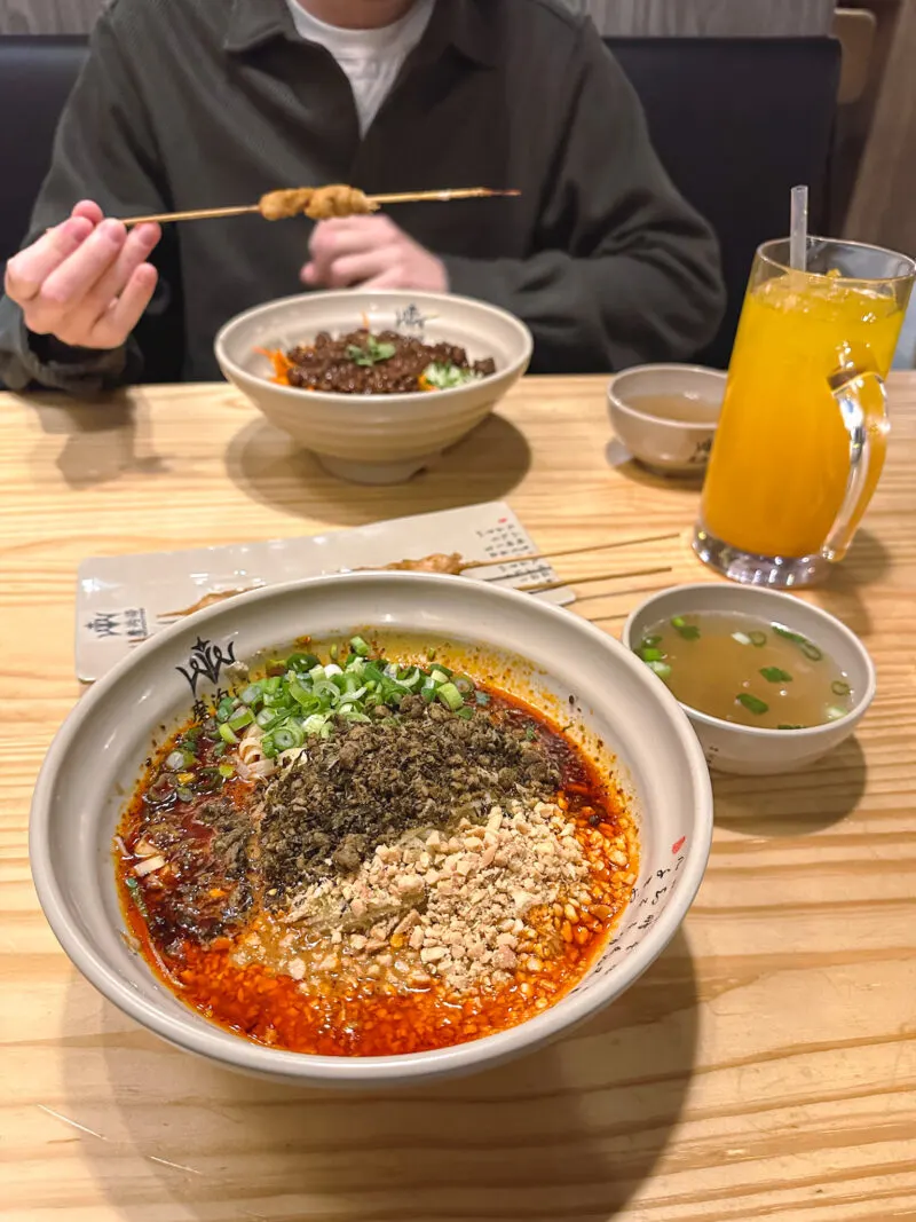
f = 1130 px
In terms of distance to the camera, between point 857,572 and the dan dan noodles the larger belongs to point 857,572.
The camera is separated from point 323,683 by 41.9 cm.
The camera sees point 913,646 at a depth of 49.7 cm.
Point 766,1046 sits 35.7 cm from the camera.
